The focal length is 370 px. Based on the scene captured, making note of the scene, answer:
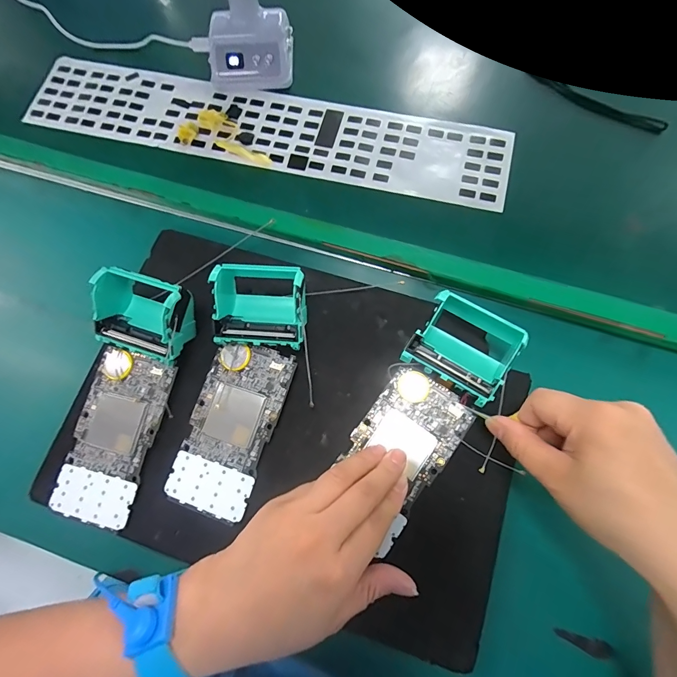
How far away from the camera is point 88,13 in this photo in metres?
0.58

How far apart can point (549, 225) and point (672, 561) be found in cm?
25.2

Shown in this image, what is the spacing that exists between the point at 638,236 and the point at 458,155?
0.17 metres

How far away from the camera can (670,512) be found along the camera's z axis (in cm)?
17.7

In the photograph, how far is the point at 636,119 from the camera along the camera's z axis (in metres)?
0.35

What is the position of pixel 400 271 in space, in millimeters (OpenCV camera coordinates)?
(54, -59, 322)

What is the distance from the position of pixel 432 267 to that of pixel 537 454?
162mm

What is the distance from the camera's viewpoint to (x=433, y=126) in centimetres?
35.0

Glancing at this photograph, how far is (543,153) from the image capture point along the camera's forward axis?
0.34 metres

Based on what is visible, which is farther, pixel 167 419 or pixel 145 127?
pixel 145 127

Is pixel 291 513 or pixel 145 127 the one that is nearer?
pixel 291 513

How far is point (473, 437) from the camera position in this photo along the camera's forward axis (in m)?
0.28

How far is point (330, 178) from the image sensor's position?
339 mm

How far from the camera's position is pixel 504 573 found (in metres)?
0.26

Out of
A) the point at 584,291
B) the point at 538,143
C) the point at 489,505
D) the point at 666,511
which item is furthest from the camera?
the point at 538,143

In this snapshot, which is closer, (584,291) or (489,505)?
(489,505)

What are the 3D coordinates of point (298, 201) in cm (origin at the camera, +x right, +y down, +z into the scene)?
(-3.6, -12.4, 33.3)

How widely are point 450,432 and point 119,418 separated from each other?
0.25m

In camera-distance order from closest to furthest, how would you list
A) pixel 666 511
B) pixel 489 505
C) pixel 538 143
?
pixel 666 511 < pixel 489 505 < pixel 538 143

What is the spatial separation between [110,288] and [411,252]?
24.1cm

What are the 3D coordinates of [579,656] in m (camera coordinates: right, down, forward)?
(0.165, 0.217, 0.253)

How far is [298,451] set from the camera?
0.937 feet

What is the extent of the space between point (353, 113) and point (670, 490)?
37.1 centimetres
